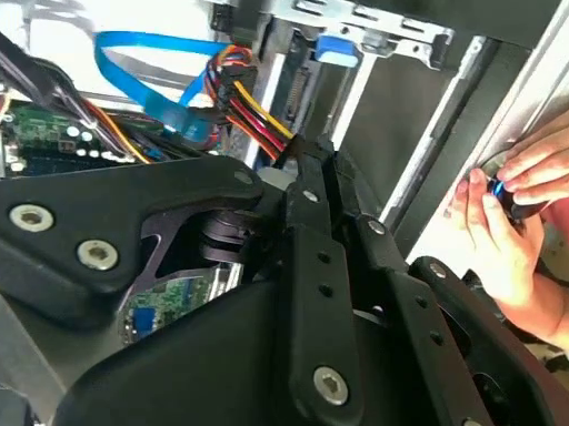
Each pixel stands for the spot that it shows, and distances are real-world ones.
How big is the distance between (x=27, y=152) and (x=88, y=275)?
317mm

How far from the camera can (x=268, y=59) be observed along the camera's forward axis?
20.7 cm

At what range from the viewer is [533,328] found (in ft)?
2.273

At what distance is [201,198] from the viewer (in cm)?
9.9

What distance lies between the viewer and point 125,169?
0.093 meters

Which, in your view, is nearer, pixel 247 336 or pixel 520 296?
pixel 247 336

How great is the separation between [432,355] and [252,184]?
0.059 m

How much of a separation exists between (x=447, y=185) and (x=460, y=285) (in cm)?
12.6

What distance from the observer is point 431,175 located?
0.741ft

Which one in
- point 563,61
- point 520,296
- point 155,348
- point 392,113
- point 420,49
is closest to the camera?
point 155,348

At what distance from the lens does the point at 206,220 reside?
0.363ft

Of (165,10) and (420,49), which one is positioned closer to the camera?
(420,49)

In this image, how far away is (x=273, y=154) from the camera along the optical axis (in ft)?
0.526

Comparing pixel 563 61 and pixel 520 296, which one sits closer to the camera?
pixel 563 61

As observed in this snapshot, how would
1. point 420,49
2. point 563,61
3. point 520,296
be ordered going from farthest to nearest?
point 520,296
point 563,61
point 420,49

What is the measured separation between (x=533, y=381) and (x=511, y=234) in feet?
1.451

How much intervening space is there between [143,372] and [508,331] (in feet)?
0.283

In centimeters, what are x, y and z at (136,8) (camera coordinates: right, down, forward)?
(-10.5, -14.5, 30.3)

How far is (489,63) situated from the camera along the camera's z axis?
0.191 m

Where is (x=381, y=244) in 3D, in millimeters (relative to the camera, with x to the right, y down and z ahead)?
(27, 9, 123)

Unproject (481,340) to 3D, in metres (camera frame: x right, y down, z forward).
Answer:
(0.047, 0.030, 0.105)

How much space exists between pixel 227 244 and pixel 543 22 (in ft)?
0.550

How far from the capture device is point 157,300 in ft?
1.583
